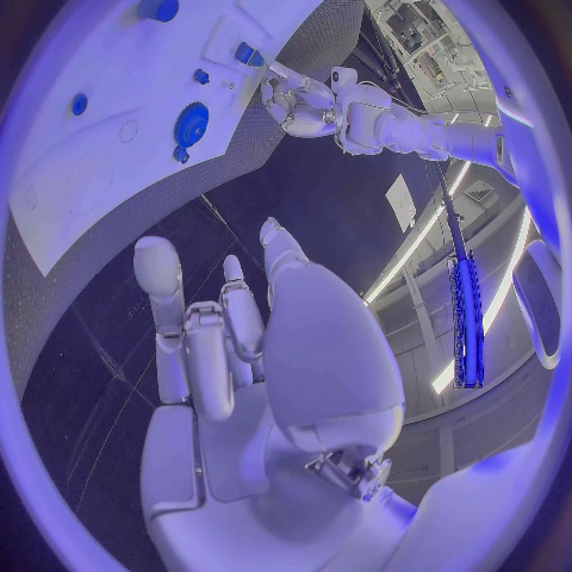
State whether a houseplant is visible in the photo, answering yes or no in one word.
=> No
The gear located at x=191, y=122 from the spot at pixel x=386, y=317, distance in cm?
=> 293.1 cm
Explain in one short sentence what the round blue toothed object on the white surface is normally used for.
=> It is normally used to transfer rotation to another meshing part.
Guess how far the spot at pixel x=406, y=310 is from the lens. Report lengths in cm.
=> 201.6 cm
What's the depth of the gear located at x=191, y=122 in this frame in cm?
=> 15.8 cm
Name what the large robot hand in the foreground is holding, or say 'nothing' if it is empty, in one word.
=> Nothing
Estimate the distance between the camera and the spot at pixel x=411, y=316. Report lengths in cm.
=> 191.0 cm
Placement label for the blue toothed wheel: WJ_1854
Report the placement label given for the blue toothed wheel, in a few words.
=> WJ_1854
